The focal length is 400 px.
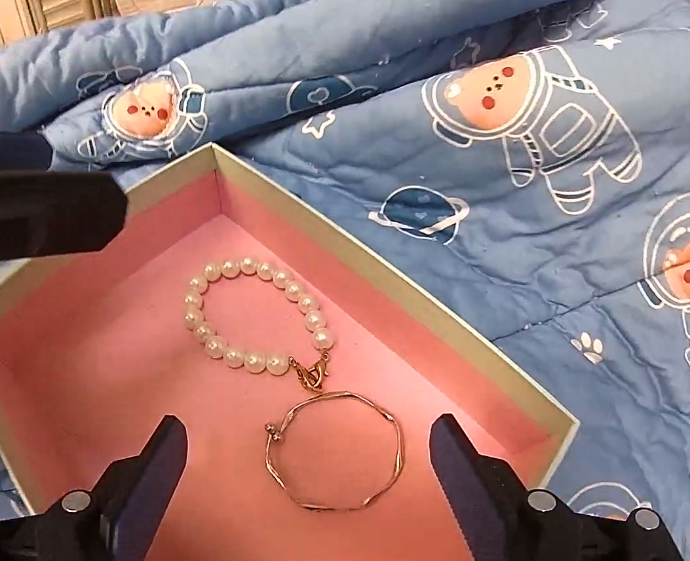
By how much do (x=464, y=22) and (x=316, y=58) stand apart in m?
0.09

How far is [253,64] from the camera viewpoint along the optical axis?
197 mm

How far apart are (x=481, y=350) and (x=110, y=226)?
12.0 centimetres

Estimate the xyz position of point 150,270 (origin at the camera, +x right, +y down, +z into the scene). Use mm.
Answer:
(-99, -6, 189)

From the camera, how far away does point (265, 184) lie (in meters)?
0.17

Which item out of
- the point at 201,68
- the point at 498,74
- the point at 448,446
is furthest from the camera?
the point at 201,68

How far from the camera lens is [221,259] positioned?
0.646 feet

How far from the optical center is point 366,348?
0.18m

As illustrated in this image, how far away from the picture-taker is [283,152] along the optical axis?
239 millimetres

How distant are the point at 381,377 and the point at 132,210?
135mm

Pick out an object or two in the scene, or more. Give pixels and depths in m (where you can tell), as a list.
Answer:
- blue space-bear quilt (602, 217): 0.177 m
- thin gold bangle (392, 433)
- pearl bracelet (208, 339)

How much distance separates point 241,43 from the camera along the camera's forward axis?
0.20 meters

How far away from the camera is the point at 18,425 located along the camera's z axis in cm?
11.1

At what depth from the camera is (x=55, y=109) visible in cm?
19.8

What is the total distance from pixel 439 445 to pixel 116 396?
13.5 centimetres

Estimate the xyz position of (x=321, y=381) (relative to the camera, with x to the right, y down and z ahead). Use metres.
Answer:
(-0.010, 0.042, 0.164)

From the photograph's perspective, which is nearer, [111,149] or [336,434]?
[336,434]

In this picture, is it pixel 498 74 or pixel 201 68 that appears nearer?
pixel 498 74
